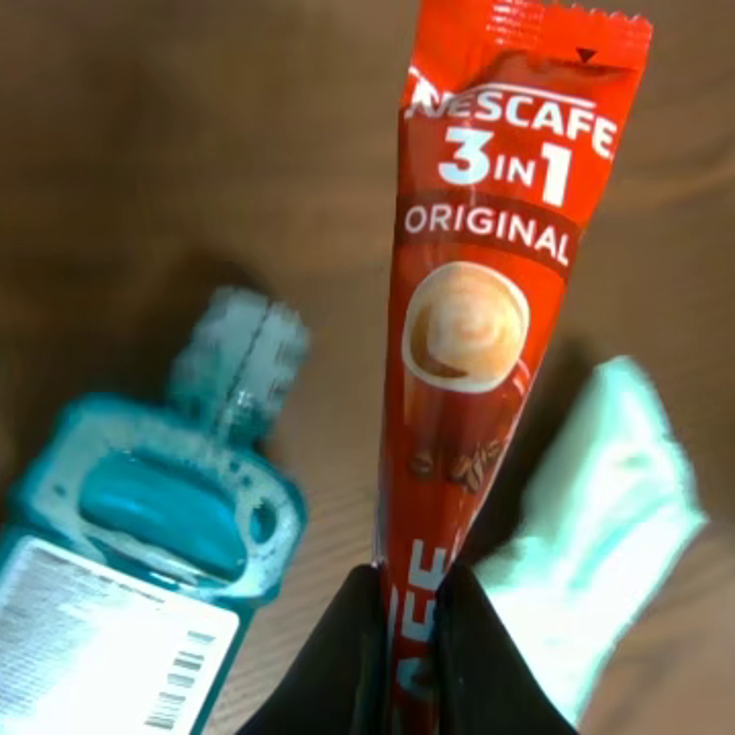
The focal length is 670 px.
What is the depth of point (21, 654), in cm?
17.0
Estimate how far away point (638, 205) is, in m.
0.298
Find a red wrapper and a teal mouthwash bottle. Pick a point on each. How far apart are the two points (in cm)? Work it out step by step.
Red wrapper: pixel (529, 109), depth: about 7.5 cm
Teal mouthwash bottle: pixel (139, 554), depth: about 17.8 cm
Offset in the image plane: about 11.6 cm
Depth offset = 17.8 - 7.5 = 10.3 cm
Total distance = sqrt(offset in the image plane^2 + depth offset^2) = sqrt(11.6^2 + 10.3^2) = 15.5 cm
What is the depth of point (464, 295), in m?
0.074
